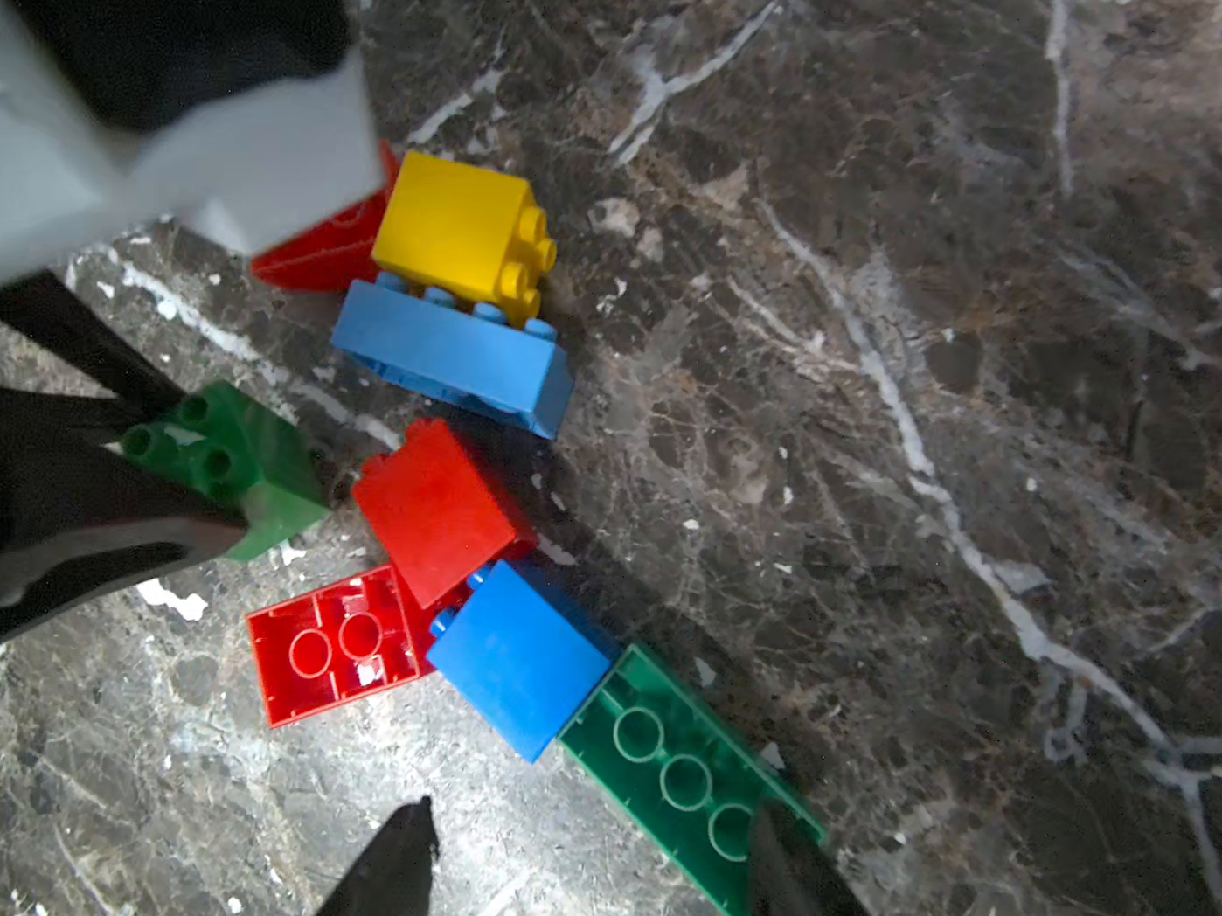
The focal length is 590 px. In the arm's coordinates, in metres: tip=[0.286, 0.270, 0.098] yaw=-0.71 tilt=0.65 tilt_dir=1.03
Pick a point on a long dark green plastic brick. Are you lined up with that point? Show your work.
Long dark green plastic brick: at (676, 775)
Going straight down, the gripper lands at: (612, 745)
Offset right in the image ≈ 0.016 m
Offset up in the image ≈ -0.007 m
Image right, in the arm's axes = (cos(yaw), sin(yaw)) = (cos(-0.71), sin(-0.71)) = (0.758, -0.652)
Image up, in the arm's axes = (-sin(yaw), cos(yaw)) = (0.652, 0.758)
Move = offset right * image right + offset up * image up = 0.016 * (0.758, -0.652) + (-0.007) * (0.652, 0.758) = (0.008, -0.016) m
New position = tip + move = (0.286, 0.270) + (0.008, -0.016) = (0.294, 0.254) m
Distance to move = sqrt(0.008^2 + (-0.016)^2) = 0.018 m
Lined up (within 0.02 m)? 0.018 < 0.02, so yes
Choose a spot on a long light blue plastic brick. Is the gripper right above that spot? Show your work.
Long light blue plastic brick: at (457, 357)
Going straight down, the gripper lands at: (612, 745)
Offset right in the image ≈ -0.042 m
Offset up in the image ≈ 0.096 m
Image right, in the arm's axes = (cos(yaw), sin(yaw)) = (cos(-0.71), sin(-0.71)) = (0.758, -0.652)
Image up, in the arm's axes = (-sin(yaw), cos(yaw)) = (0.652, 0.758)
Move = offset right * image right + offset up * image up = -0.042 * (0.758, -0.652) + 0.096 * (0.652, 0.758) = (0.031, 0.100) m
New position = tip + move = (0.286, 0.270) + (0.031, 0.100) = (0.317, 0.370) m
Distance to move = sqrt(0.031^2 + 0.100^2) = 0.105 m
Lined up (within 0.02 m)? 0.105 >= 0.02, so no
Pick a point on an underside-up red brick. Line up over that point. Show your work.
Underside-up red brick: at (339, 652)
Going straight down, the gripper lands at: (612, 745)
Offset right in the image ≈ -0.080 m
Offset up in the image ≈ 0.021 m
Image right, in the arm's axes = (cos(yaw), sin(yaw)) = (cos(-0.71), sin(-0.71)) = (0.758, -0.652)
Image up, in the arm's axes = (-sin(yaw), cos(yaw)) = (0.652, 0.758)
Move = offset right * image right + offset up * image up = -0.080 * (0.758, -0.652) + 0.021 * (0.652, 0.758) = (-0.047, 0.068) m
New position = tip + move = (0.286, 0.270) + (-0.047, 0.068) = (0.239, 0.338) m
Distance to move = sqrt((-0.047)^2 + 0.068^2) = 0.083 m
Lined up to begin with (within 0.02 m)? 0.083 >= 0.02, so no
